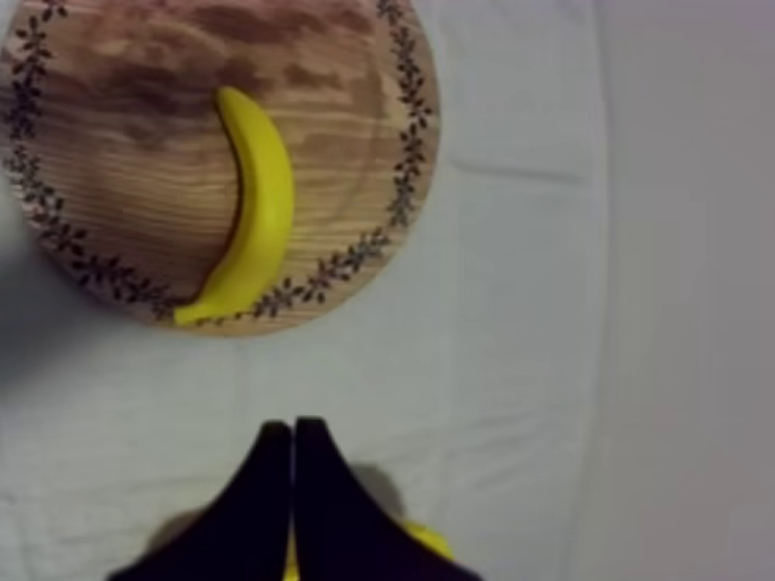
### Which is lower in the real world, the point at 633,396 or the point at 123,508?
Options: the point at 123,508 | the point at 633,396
the point at 123,508

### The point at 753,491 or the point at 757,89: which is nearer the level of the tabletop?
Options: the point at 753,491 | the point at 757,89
the point at 757,89

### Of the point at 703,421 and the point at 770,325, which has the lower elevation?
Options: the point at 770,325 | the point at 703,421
the point at 703,421

